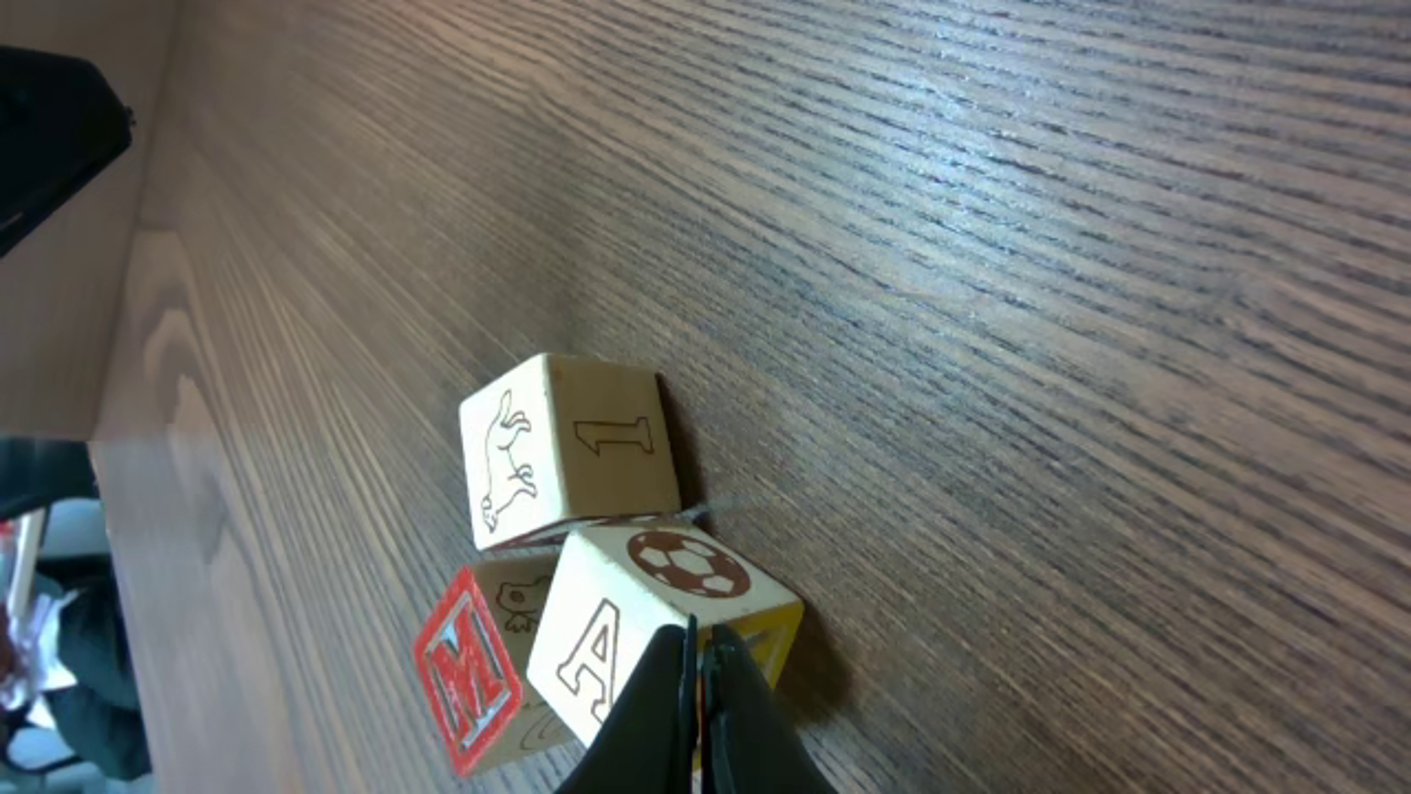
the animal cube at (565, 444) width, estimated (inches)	1.5
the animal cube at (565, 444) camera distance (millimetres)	123
